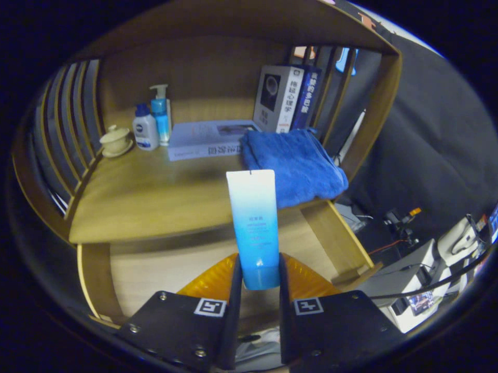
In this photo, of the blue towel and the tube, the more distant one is the blue towel.
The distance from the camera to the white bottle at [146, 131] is 11in.
